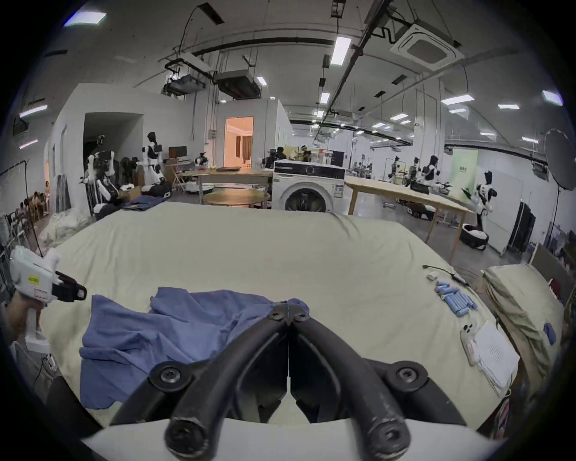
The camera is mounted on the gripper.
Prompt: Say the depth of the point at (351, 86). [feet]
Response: 17.7 feet

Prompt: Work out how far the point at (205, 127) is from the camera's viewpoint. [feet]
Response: 15.7 feet

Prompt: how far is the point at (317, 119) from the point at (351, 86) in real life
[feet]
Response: 7.6 feet

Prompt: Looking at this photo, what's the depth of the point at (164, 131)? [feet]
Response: 12.4 feet

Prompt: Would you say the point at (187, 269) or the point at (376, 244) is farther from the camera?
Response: the point at (376, 244)

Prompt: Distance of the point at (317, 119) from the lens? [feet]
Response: 21.4 feet

